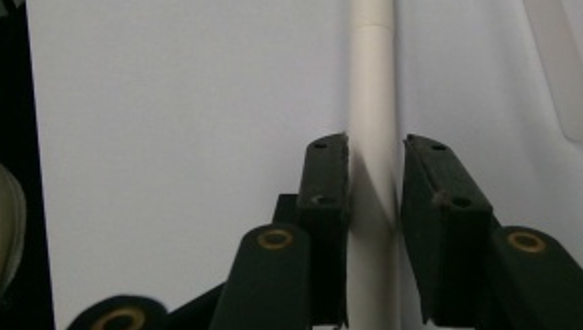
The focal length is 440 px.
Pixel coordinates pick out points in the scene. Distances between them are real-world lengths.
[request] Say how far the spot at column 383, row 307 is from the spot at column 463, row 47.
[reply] roughly 81 mm
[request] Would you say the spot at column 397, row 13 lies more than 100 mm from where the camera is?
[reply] yep
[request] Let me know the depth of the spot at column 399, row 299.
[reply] roughly 88 mm
